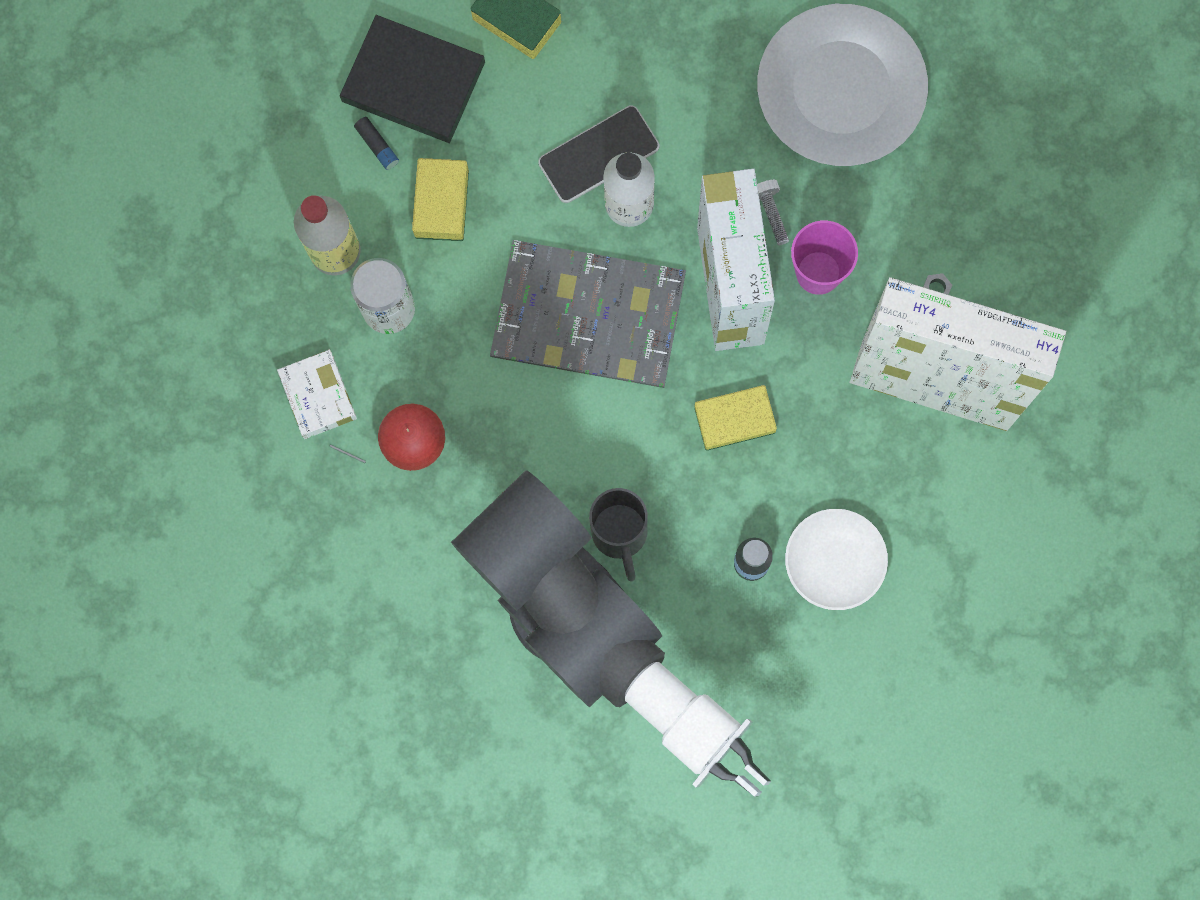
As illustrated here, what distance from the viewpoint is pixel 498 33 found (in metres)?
2.798

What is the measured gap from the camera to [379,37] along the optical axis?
9.151 ft

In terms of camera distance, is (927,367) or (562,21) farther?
(562,21)

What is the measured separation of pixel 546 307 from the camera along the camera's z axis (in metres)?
2.736

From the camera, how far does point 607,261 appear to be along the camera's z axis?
2746 millimetres

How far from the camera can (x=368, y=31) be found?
2791 mm

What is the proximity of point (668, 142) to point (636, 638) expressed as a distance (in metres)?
0.723

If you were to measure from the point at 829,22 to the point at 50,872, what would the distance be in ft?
4.651

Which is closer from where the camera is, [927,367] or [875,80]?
[927,367]

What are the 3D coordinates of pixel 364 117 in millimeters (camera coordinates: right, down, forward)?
(-296, -418, 2777)

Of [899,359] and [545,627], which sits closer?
[545,627]

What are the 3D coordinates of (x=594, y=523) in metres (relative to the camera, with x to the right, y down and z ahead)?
(-0.007, 0.089, 2.687)

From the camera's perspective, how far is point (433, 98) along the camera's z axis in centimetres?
277.3

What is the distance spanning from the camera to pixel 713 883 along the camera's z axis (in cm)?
261.4

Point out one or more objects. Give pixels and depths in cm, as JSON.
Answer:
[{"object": "bottle", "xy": [629, 189], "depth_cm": 264.3}]

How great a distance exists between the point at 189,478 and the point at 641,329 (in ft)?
1.921

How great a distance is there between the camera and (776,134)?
2.767 meters

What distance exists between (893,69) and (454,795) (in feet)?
3.465
